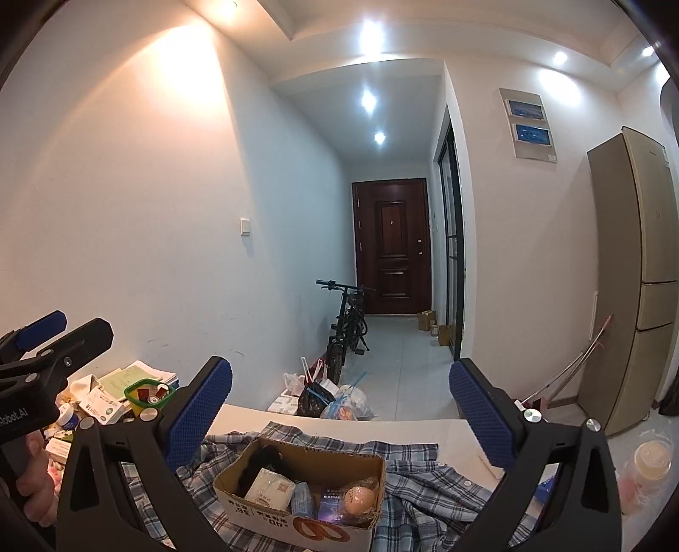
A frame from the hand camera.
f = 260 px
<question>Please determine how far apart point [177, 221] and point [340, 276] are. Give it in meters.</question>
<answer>2.55 m.</answer>
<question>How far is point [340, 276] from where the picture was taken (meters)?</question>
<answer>3.35 m.</answer>
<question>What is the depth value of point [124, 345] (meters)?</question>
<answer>0.64 m.</answer>
